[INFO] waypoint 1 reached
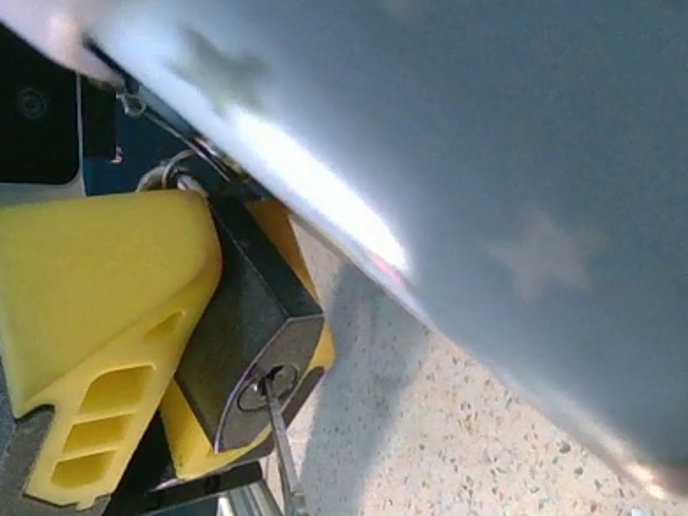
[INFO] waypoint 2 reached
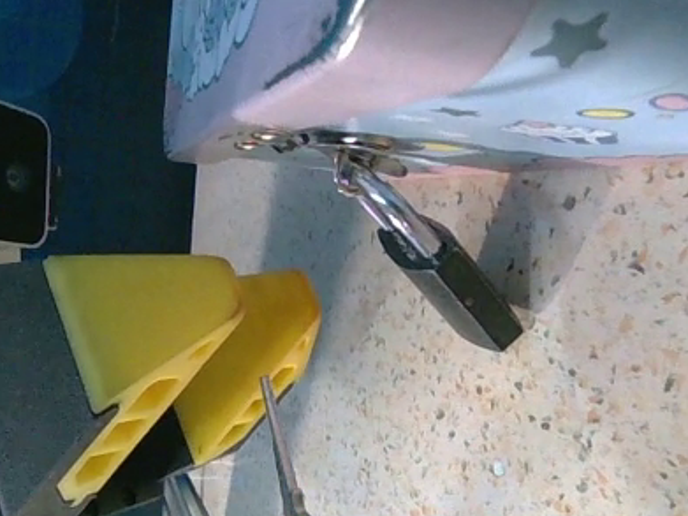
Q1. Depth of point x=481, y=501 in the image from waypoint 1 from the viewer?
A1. Approx. 218 millimeters.

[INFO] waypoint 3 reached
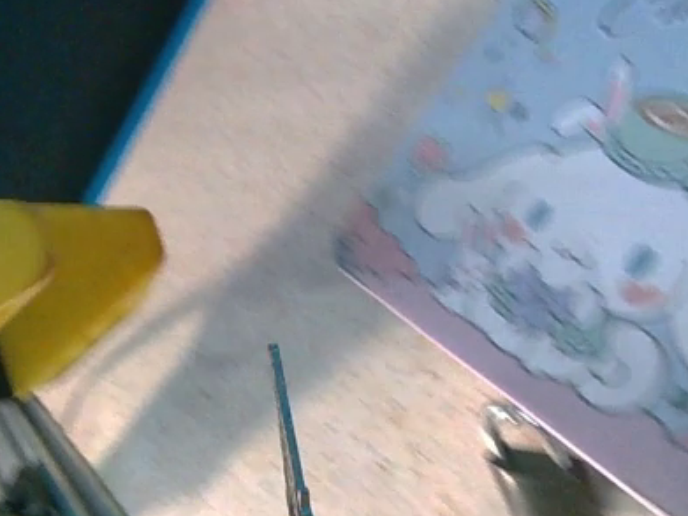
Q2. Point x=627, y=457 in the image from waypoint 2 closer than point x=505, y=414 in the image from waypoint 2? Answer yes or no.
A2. Yes.

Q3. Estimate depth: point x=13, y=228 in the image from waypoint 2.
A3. Approx. 206 millimeters.

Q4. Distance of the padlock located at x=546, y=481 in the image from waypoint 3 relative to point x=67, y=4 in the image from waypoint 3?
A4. Approx. 670 millimeters.

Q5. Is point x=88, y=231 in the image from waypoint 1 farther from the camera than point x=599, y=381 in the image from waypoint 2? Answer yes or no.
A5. No.

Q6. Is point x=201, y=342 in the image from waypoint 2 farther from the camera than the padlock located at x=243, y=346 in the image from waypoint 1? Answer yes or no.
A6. Yes.

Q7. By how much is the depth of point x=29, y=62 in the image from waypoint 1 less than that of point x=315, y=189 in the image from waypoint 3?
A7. 247 millimeters.

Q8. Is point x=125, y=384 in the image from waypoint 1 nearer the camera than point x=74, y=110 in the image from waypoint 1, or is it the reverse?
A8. Point x=125, y=384 in the image from waypoint 1.

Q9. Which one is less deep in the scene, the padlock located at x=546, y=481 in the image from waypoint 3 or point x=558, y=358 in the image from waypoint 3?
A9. Point x=558, y=358 in the image from waypoint 3.

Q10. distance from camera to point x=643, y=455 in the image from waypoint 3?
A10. Approx. 147 millimeters.

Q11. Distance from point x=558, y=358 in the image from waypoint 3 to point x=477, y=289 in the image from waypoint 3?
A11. Approx. 35 millimeters.

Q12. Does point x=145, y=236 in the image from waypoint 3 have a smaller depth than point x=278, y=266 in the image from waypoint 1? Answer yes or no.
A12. No.

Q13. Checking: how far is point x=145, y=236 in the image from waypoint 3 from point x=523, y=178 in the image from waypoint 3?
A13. Approx. 109 millimeters.

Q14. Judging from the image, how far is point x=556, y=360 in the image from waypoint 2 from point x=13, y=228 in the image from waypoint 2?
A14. Approx. 161 millimeters.

